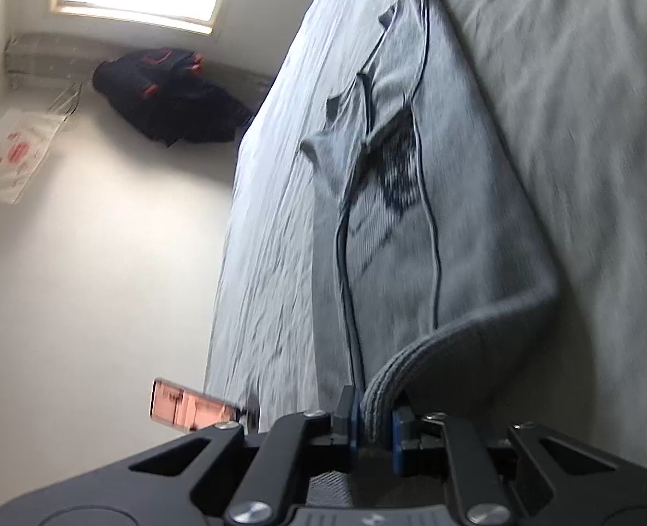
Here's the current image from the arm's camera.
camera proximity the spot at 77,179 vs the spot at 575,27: The spot at 575,27
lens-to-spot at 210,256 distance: 2.4 m
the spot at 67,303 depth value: 1.9 m
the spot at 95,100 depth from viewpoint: 2.5 m
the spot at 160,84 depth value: 2.4 m
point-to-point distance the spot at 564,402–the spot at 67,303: 2.4 m
